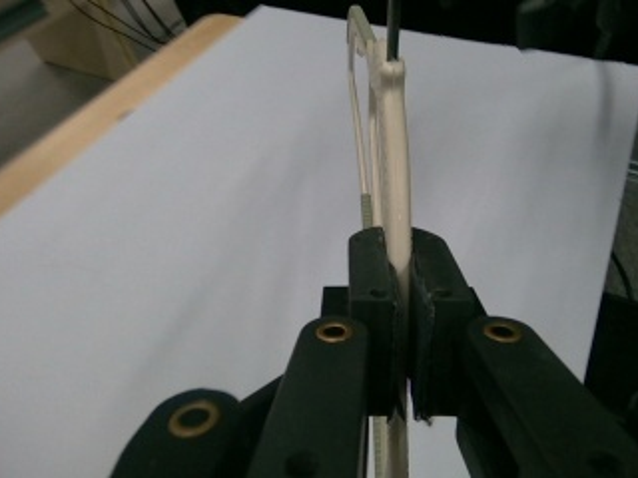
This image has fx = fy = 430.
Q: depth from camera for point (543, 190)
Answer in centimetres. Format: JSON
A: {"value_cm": 34.9}
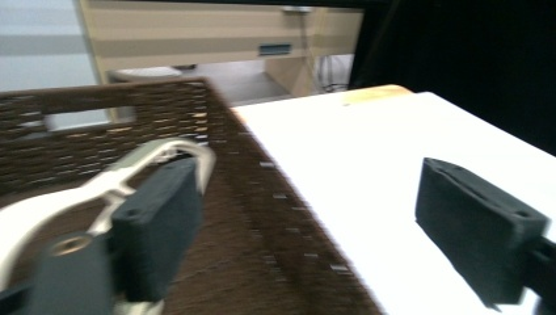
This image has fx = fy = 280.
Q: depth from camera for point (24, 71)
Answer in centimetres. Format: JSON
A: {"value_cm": 108.8}
